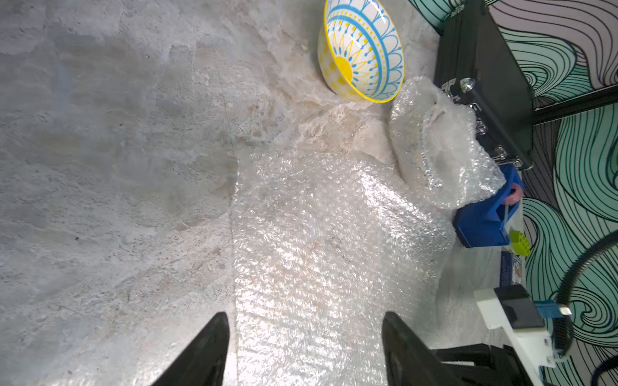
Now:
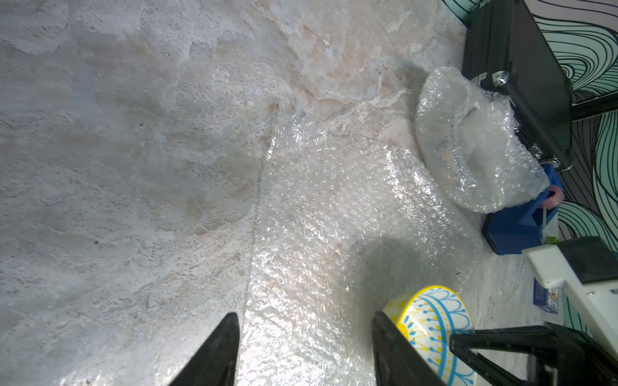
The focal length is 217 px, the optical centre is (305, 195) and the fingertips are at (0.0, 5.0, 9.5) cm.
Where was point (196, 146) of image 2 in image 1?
[177, 146]
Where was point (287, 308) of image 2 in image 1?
[268, 300]
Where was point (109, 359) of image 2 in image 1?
[91, 350]
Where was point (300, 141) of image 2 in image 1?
[278, 143]
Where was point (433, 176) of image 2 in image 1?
[404, 177]
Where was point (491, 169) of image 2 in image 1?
[456, 169]
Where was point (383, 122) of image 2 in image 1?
[359, 124]
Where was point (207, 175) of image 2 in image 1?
[187, 173]
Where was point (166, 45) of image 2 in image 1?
[146, 48]
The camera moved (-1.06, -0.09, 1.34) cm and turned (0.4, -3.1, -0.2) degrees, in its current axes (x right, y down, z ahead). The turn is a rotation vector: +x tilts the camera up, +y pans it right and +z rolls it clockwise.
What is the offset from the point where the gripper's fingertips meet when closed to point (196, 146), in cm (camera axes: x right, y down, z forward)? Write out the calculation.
In image 1: (177, 146)
Lens distortion: small
Corrected for the turn = (177, 146) rotated by (-0.4, 3.1, 0.2) degrees = (193, 149)
Disparity in x = 193 − 196 = -3 px, too small to triangulate
Depth ≈ 17.7 cm
Right of the camera ≈ -8.9 cm
Down from the camera ≈ -3.7 cm
From the fingertips = (right, down, depth) − fingertips = (-8.9, -3.7, 17.7) − (0.0, 5.0, 9.5) = (-8.9, -8.7, 8.2) cm
If I closed now, would that point be between the fingertips? no
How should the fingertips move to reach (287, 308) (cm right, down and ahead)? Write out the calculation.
In image 1: (268, 300)
Lens distortion: small
Corrected for the turn = (268, 300) rotated by (-0.4, 3.1, 0.2) degrees = (280, 301)
Disparity in x = 280 − 287 = -7 px, too small to triangulate
Depth ≈ 19.7 cm
Right of the camera ≈ -1.6 cm
Down from the camera ≈ 9.6 cm
From the fingertips = (right, down, depth) − fingertips = (-1.6, 9.6, 19.7) − (0.0, 5.0, 9.5) = (-1.6, 4.6, 10.2) cm
If I closed now, would that point be between the fingertips? no
